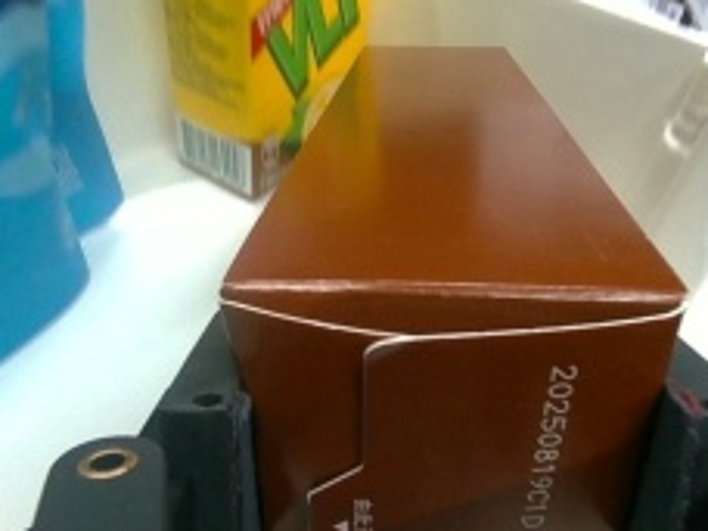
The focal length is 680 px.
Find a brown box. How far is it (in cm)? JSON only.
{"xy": [451, 290], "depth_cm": 7.2}
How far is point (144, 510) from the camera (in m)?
0.063
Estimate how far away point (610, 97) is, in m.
0.213
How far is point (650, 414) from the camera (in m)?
0.078
